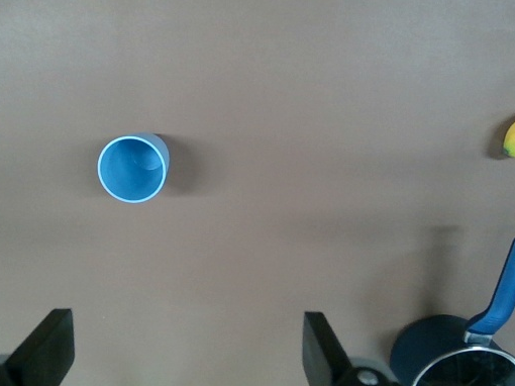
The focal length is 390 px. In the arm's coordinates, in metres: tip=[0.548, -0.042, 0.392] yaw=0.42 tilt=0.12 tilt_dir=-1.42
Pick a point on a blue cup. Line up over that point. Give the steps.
Blue cup: pixel (135, 161)
Spot straight below the gripper: (215, 156)
Offset right in the image ~ -0.112 m
Offset up in the image ~ -0.004 m
Image right, in the arm's axes = (cos(yaw), sin(yaw)) = (cos(0.42), sin(0.42)) = (0.913, 0.408)
Image up, in the arm's axes = (-sin(yaw), cos(yaw)) = (-0.408, 0.913)
Move = offset right * image right + offset up * image up = -0.112 * (0.913, 0.408) + (-0.004) * (-0.408, 0.913) = (-0.101, -0.049) m
Target = tip + move = (0.548, -0.042) + (-0.101, -0.049) = (0.447, -0.091) m
Length of the move = sqrt((-0.101)**2 + (-0.049)**2) = 0.112 m
Lined up before the move (within 0.02 m)? 0.112 >= 0.02, so no
